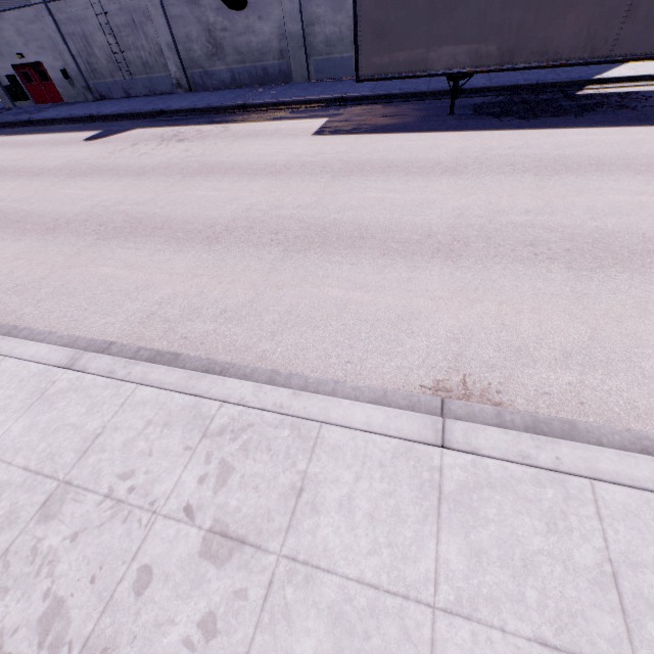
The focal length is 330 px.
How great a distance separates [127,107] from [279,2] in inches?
408

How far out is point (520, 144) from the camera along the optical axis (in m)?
9.20

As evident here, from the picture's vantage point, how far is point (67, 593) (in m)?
2.74

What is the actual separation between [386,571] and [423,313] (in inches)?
132

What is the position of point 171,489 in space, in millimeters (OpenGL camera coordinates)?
(-1548, -1619, -3248)

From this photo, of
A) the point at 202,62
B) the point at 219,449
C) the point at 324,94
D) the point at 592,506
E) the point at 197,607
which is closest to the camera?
the point at 197,607

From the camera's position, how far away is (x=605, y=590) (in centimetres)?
238

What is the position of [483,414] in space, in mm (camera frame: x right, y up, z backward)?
(1747, -973, -3643)

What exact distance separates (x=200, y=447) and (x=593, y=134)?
12384 mm

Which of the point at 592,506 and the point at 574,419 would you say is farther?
the point at 574,419

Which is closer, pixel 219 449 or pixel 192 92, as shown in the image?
pixel 219 449

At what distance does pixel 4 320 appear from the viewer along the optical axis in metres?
6.05

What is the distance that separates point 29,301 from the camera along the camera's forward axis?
6391 mm

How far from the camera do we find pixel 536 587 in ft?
8.00

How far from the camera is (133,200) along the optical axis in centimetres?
952

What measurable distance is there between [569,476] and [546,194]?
6423mm

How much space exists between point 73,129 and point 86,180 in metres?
10.4

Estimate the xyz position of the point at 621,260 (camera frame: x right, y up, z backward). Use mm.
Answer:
(4779, 1085, -5301)

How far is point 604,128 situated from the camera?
30.7 feet

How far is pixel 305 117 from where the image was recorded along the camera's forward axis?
14.1 m

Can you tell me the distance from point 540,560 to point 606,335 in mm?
3158

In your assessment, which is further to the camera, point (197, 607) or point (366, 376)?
point (366, 376)

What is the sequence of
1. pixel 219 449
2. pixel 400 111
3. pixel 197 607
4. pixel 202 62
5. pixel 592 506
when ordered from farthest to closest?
pixel 202 62 > pixel 400 111 > pixel 219 449 > pixel 592 506 > pixel 197 607
